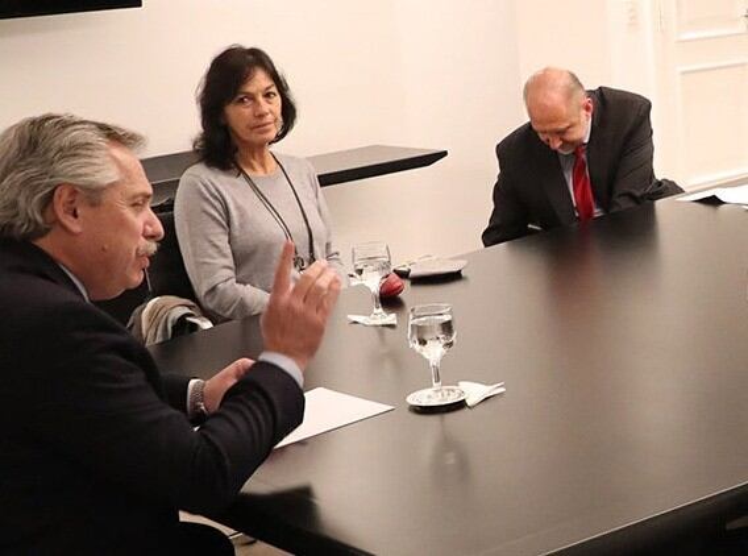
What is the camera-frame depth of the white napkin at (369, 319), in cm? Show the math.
Opposite edges: (347, 319), (397, 320)
Actual size parallel to the image plane ≈ 10.2 cm
Size in pixels = √((397 − 347)² + (320 − 319)²) = 50 px
Focal length ≈ 1930 px
Distance = focal length × actual size / size in pixels = 1930 × 10.2 / 50 = 393.7 cm
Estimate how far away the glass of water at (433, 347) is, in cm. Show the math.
Opposite edges: (435, 304), (435, 408)
Actual size parallel to the image plane ≈ 17.8 cm
Size in pixels = 408 − 304 = 104 px
Distance = focal length × actual size / size in pixels = 1930 × 17.8 / 104 = 330.3 cm
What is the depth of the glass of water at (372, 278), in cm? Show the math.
Opposite edges: (372, 242), (372, 326)
Actual size parallel to the image plane ≈ 17.2 cm
Size in pixels = 326 − 242 = 84 px
Distance = focal length × actual size / size in pixels = 1930 × 17.2 / 84 = 395.2 cm
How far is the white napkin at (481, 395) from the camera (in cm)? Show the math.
Opposite edges: (464, 400), (504, 383)
Actual size parallel to the image plane ≈ 7.3 cm
Size in pixels = √((504 − 464)² + (400 − 383)²) = 43 px
Distance = focal length × actual size / size in pixels = 1930 × 7.3 / 43 = 327.7 cm
